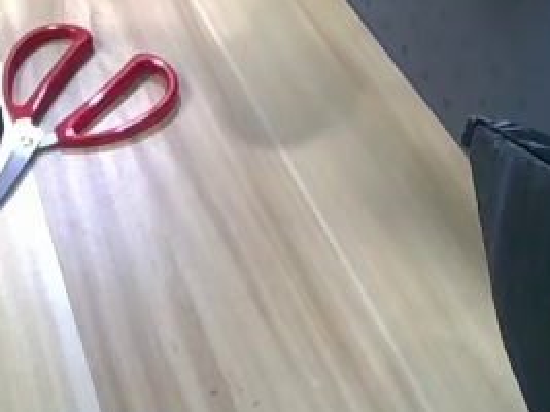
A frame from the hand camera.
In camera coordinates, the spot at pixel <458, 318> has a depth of 420mm.
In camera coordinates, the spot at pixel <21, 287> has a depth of 400mm.
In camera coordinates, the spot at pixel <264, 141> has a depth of 475mm.
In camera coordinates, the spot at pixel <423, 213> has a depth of 456mm.
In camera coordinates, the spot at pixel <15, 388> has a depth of 370mm.
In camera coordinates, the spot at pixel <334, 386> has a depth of 392mm.
